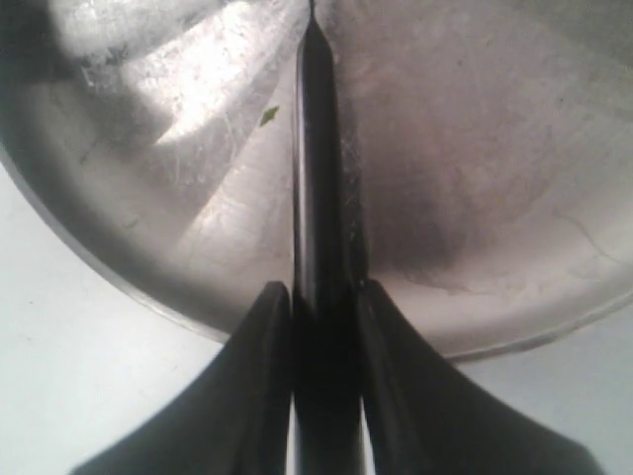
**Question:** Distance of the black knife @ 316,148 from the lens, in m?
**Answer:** It's about 0.140 metres away.

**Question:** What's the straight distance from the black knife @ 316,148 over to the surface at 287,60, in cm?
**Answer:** Just about 3.0 centimetres.

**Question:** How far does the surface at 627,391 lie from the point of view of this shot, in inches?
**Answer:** Roughly 5.4 inches.

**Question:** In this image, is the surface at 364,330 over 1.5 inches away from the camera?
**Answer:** yes

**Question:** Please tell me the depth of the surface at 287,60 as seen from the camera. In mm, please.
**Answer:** About 147 millimetres.

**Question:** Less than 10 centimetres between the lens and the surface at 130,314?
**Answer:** no

